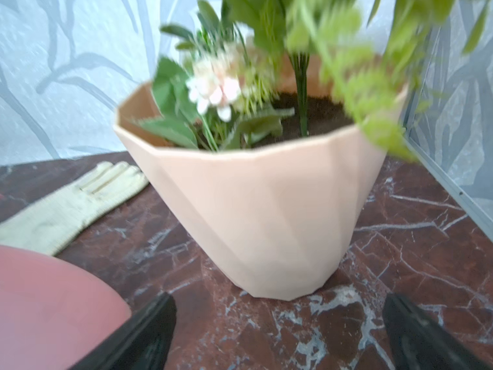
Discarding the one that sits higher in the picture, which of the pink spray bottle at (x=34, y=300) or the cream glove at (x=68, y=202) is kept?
the pink spray bottle
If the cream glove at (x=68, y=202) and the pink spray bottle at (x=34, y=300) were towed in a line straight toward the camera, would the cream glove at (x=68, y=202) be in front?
no
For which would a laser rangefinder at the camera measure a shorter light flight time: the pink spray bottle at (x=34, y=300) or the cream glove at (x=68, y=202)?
the pink spray bottle
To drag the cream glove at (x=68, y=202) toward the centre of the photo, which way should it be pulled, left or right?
right
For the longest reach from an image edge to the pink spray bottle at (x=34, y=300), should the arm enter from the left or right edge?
right
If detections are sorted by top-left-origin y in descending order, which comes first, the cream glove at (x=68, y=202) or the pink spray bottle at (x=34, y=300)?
the pink spray bottle
